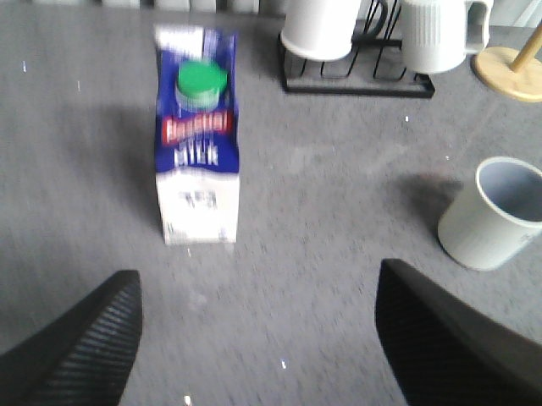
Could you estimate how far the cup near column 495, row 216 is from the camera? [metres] Looking through the camera, the cup near column 495, row 216 is about 0.389 meters away.
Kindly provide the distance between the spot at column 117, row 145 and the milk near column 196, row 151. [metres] Measured point to point, the spot at column 117, row 145 and the milk near column 196, row 151 are 0.212 meters apart.
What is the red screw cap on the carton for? The cap is green, and it closes the carton
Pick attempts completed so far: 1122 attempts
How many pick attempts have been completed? 1122 attempts
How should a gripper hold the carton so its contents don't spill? Gently and upright, without squeezing
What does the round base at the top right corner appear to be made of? Wood
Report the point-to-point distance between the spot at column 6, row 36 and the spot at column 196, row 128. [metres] The actual distance between the spot at column 6, row 36 and the spot at column 196, row 128 is close to 0.465 meters.
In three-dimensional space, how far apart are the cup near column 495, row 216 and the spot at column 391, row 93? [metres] The cup near column 495, row 216 and the spot at column 391, row 93 are 0.288 meters apart.
